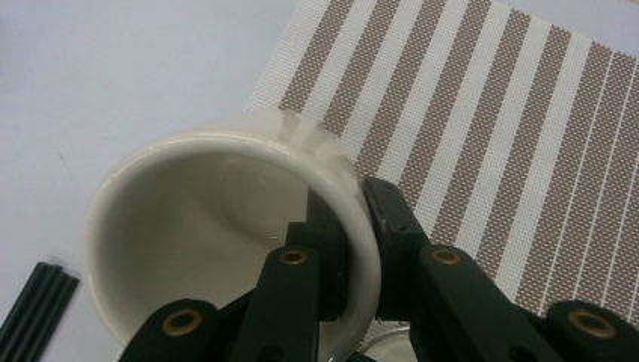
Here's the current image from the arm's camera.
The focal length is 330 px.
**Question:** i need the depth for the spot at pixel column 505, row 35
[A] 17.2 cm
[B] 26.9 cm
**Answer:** A

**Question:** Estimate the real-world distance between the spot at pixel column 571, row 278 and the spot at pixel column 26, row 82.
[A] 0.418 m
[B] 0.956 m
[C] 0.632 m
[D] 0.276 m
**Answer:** D

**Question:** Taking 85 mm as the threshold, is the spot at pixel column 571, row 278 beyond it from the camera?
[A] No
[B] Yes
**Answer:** B

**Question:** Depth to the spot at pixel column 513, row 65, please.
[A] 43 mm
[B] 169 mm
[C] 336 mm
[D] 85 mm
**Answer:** B

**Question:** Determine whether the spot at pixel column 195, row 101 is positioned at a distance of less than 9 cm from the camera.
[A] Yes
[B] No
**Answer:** B

